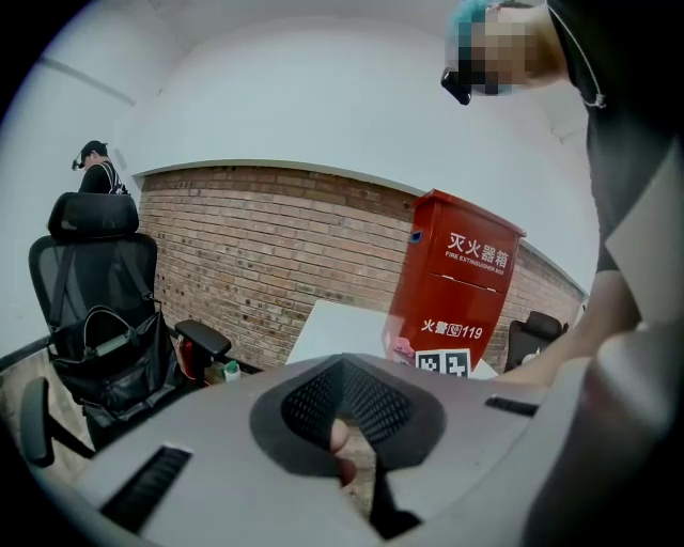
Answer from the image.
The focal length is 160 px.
Q1. What is the distance between the camera and the tall red fire extinguisher box at <453, 283>?
A) 78 inches
B) 16 inches
C) 27 inches
D) 46 inches
A1. B

Q2. Find the depth of pixel <361, 150>.
A) 12 inches
B) 125 inches
C) 26 inches
D) 57 inches
A2. C

Q3. Of pixel <421, 343> and pixel <211, 264>, which lies nearer to the camera?
A) pixel <421, 343>
B) pixel <211, 264>
A3. A

Q4. What is the depth value of pixel <381, 291>?
A) 73 inches
B) 36 inches
A4. B

Q5. Could you check which is nearer to the camera, pixel <196, 258> or pixel <446, 158>?
A) pixel <446, 158>
B) pixel <196, 258>
A5. A

Q6. How far does pixel <358, 234> lie from the point of view of this shot?
A) 18 inches
B) 34 inches
A6. B

Q7. How far are pixel <211, 264> and pixel <361, 150> from each other?
A) 17 inches
B) 28 inches
C) 45 inches
A7. C

